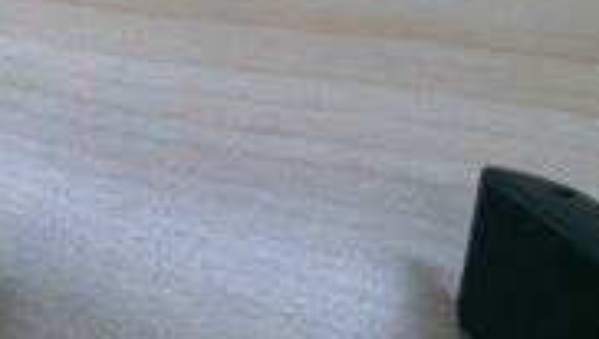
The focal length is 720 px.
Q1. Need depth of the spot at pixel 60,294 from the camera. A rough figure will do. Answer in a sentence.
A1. The camera sees the spot at pixel 60,294 at a depth of 10 cm.

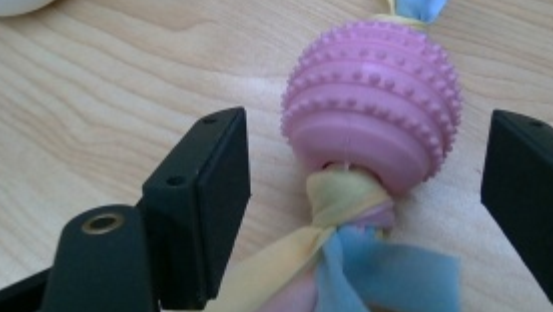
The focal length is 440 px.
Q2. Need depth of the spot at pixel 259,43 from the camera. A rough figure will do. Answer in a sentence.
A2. The camera sees the spot at pixel 259,43 at a depth of 19 cm.

